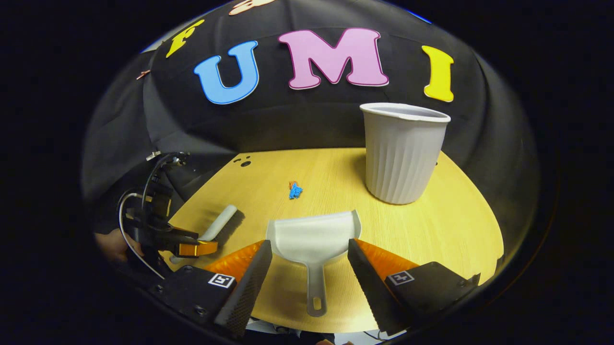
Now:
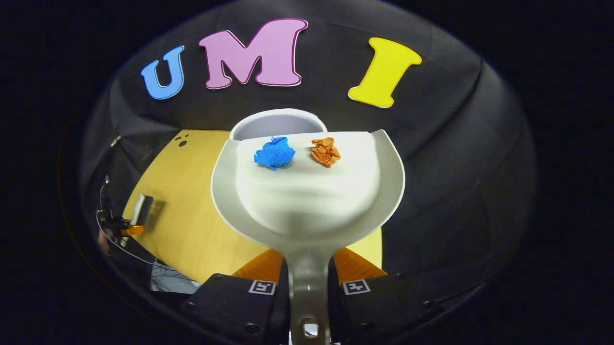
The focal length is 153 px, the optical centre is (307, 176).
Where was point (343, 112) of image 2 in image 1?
hidden
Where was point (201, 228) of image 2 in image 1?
hidden
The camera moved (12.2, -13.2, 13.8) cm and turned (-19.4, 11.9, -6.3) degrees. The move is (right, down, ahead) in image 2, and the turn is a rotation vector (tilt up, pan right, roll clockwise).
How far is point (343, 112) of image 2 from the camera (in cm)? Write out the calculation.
In image 1: hidden, so can't triangulate
Depth ≈ 46.4 cm
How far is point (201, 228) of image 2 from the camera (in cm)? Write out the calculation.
In image 1: hidden, so can't triangulate
Depth ≈ 36.3 cm
